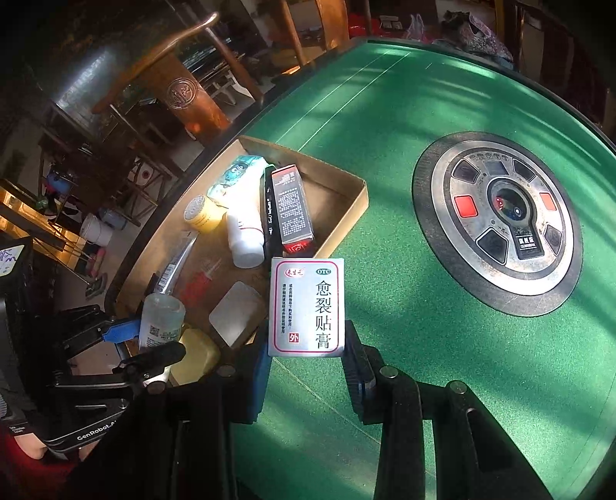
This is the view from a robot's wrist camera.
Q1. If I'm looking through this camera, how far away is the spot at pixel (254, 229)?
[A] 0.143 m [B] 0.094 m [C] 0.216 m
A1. C

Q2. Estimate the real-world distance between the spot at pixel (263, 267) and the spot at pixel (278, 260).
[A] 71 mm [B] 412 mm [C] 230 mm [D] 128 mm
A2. D

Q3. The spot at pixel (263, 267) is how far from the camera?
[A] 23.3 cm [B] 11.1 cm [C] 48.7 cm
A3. A

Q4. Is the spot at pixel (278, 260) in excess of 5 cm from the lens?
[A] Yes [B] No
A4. A

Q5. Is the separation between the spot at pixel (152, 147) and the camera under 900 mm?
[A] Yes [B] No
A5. A

